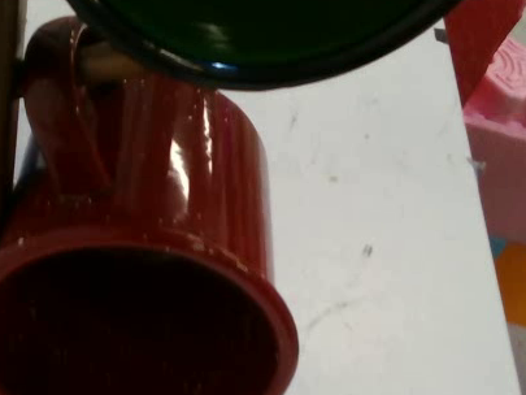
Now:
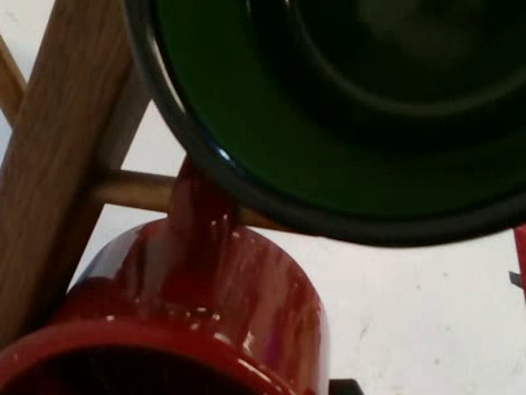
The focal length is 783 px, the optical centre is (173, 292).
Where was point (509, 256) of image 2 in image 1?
hidden
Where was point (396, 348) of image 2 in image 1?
[327, 132]
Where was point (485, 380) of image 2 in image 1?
[414, 145]
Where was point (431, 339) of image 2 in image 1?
[360, 116]
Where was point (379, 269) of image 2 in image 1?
hidden
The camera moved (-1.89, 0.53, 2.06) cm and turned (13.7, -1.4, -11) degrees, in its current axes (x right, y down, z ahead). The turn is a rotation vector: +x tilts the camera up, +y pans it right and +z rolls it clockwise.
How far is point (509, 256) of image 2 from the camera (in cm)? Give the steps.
In image 1: hidden, so can't triangulate
Depth by eye: about 55.8 cm
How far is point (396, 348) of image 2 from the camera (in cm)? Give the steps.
In image 1: (327, 132)
Lens distortion: small
Corrected for the turn = (327, 132) rotated by (-13.7, 1.4, 11) degrees = (354, 354)
Disparity in x = 354 - 396 = -42 px
Pixels from centre = 354 - 173 = 181 px
Depth = (focal length * move right - pixels from centre * move ahead) / disparity = (783 * (-1.89) - 181 * 2.06) / (-42) = (-1479.87 - 372.86) / (-42) = -1852.73 / (-42) = 44.1 cm
